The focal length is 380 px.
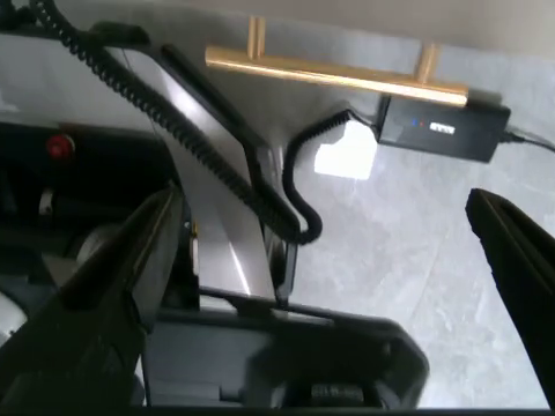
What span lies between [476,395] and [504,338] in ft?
0.804

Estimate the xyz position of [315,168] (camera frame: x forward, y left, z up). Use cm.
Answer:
(72.1, -7.3, 7.6)

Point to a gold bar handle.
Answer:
(337, 75)

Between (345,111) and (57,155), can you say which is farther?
(345,111)

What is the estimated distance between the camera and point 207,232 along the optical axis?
50.8 cm

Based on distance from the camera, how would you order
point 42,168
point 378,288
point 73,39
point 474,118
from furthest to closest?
point 378,288
point 474,118
point 42,168
point 73,39

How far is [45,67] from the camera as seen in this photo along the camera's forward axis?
1.408 ft

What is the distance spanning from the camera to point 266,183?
0.476m

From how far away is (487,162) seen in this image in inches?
25.55

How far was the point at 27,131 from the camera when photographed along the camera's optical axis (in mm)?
459

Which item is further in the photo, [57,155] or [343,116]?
[343,116]

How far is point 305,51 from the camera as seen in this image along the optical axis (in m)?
0.613

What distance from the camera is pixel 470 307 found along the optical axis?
2.805 ft

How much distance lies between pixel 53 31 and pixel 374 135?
0.485 meters

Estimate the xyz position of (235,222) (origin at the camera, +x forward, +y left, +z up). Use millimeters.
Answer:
(496, 54, -19)

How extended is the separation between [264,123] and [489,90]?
394mm

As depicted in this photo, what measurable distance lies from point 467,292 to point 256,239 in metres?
0.586

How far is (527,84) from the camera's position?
0.599 metres
